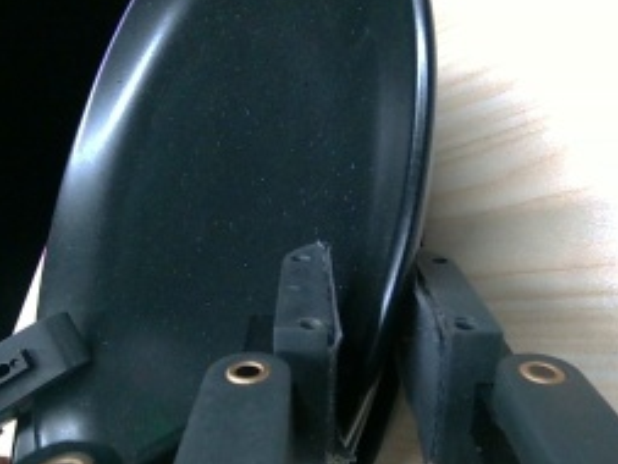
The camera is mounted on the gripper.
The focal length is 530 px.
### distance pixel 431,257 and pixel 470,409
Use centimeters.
roughly 3.0 cm

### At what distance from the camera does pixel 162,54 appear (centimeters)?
About 23.6 cm.

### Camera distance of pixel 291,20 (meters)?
The camera is 0.176 m from pixel 291,20.

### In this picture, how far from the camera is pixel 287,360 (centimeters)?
7.3 cm.

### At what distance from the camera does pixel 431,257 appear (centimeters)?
Roughly 9.5 cm.

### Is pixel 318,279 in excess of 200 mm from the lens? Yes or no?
no

